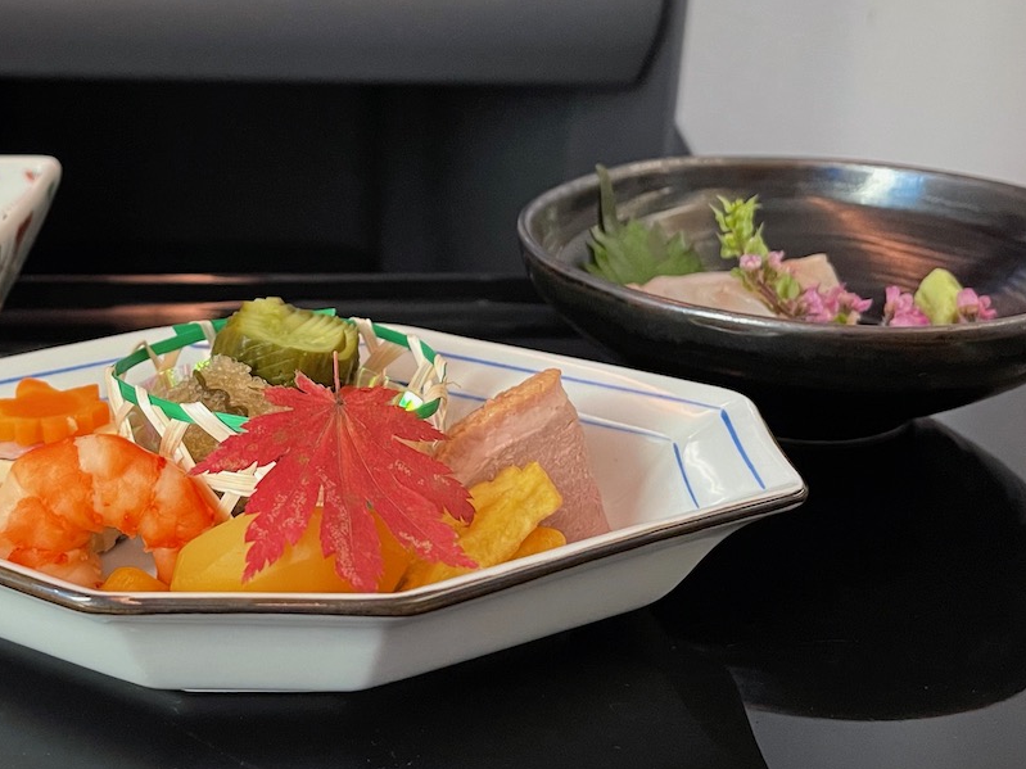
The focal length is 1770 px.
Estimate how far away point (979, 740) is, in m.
0.278
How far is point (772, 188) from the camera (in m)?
0.424
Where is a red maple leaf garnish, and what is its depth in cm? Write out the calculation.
Position in the image: (343, 479)
Opposite edges: (222, 442), (466, 521)
Span in pixels = √((466 - 222)² + (521 - 442)²) = 256 px
Real span ≈ 4.2 cm
Distance = focal length · real span / span in pixels = 1770 · 4.2 / 256 = 29.0 cm
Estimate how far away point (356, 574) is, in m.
0.275
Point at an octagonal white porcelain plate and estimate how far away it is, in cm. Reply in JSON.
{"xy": [285, 642], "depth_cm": 27.3}
